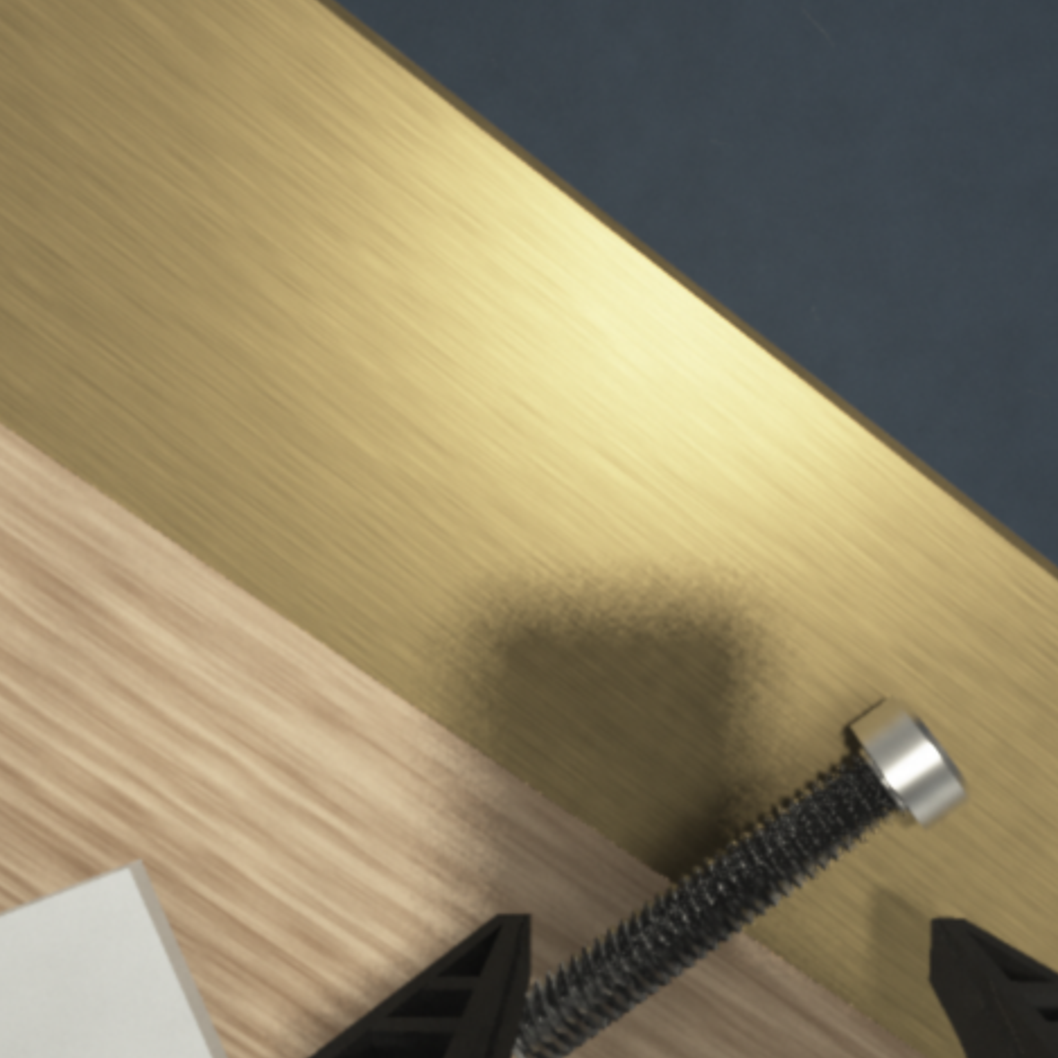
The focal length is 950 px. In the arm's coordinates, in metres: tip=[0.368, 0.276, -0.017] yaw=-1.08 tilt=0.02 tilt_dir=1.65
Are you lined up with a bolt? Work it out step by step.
Bolt: pixel (743, 883)
Going straight down, the gripper lands at: (716, 825)
Offset right in the image ≈ 0.004 m
Offset up in the image ≈ -0.003 m
Image right, in the arm's axes = (cos(yaw), sin(yaw)) = (cos(-1.08), sin(-1.08)) = (0.471, -0.882)
Image up, in the arm's axes = (-sin(yaw), cos(yaw)) = (0.882, 0.471)
Move = offset right · image right + offset up · image up = 0.004 · (0.471, -0.882) + (-0.003) · (0.882, 0.471) = (-0.001, -0.005) m
New position = tip + move = (0.368, 0.276) + (-0.001, -0.005) = (0.367, 0.271) m
Length of the move = √((-0.001)² + (-0.005)²) = 0.005 m
Lined up (within 0.02 m)? 0.005 < 0.02, so yes
